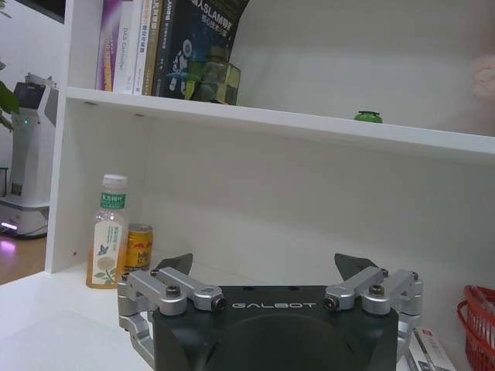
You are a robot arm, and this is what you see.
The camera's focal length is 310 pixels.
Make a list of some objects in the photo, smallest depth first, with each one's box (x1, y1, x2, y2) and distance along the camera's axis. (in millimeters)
1. small green jar: [354, 111, 383, 123], 421 mm
2. white box: [406, 328, 456, 371], 466 mm
3. book: [142, 0, 164, 95], 517 mm
4. book: [133, 0, 153, 95], 520 mm
5. plastic tea bottle: [87, 175, 128, 288], 532 mm
6. book: [113, 0, 143, 94], 542 mm
7. book: [152, 0, 249, 99], 543 mm
8. green glass bottle: [185, 46, 241, 105], 547 mm
9. book: [96, 0, 121, 91], 550 mm
10. yellow drink can: [125, 223, 153, 272], 613 mm
11. green plant: [0, 0, 19, 130], 2051 mm
12. white robot: [0, 74, 59, 237], 2382 mm

